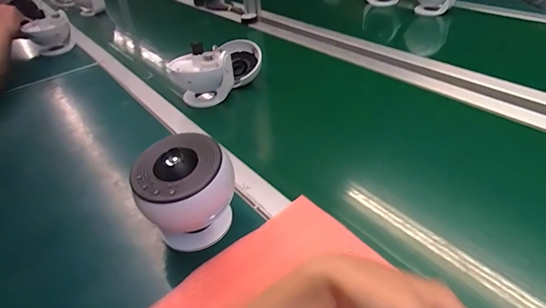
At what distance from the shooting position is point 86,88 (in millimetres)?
750

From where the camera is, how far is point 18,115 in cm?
76.6

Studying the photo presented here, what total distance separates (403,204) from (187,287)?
117.8cm

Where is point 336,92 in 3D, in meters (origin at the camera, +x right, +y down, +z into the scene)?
(0.216, -0.209, 1.202)

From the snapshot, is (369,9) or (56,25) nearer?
(56,25)

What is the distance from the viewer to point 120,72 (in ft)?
3.327

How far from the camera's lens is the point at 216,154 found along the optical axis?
1.290 ft

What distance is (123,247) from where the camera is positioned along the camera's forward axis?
1.435ft

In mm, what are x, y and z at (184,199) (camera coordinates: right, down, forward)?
(-92, 47, 363)

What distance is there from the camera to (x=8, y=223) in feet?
1.622

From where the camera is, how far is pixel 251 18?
1105 millimetres

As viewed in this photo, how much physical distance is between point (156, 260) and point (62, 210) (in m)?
0.187

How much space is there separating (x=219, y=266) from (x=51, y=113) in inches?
22.27

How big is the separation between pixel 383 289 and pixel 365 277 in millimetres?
14

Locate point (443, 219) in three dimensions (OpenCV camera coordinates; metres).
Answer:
(0.627, 0.241, 1.290)

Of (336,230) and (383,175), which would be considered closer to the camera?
(336,230)

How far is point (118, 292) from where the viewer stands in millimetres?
395

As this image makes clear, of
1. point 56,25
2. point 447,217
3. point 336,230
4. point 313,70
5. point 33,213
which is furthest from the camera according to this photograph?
point 447,217

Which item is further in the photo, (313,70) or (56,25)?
(313,70)

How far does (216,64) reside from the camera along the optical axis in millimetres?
654

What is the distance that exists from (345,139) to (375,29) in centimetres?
39.4

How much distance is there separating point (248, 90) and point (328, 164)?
467 millimetres

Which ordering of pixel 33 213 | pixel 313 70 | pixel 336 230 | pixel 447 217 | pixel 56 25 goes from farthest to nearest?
pixel 447 217, pixel 313 70, pixel 56 25, pixel 33 213, pixel 336 230
